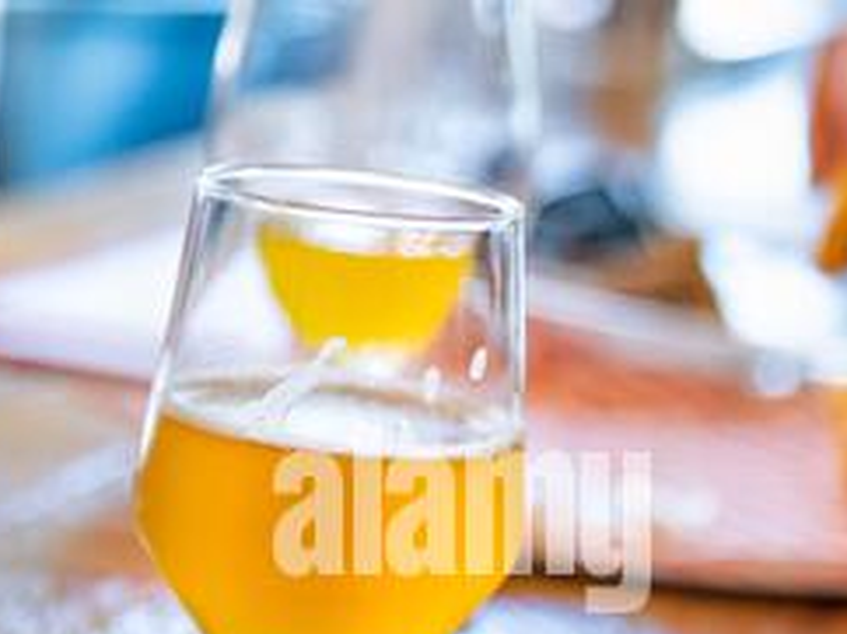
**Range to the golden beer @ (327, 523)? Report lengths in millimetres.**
649 millimetres

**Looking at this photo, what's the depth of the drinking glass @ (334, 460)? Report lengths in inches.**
25.6 inches

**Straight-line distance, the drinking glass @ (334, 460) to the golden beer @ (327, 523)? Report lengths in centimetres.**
1.2 centimetres

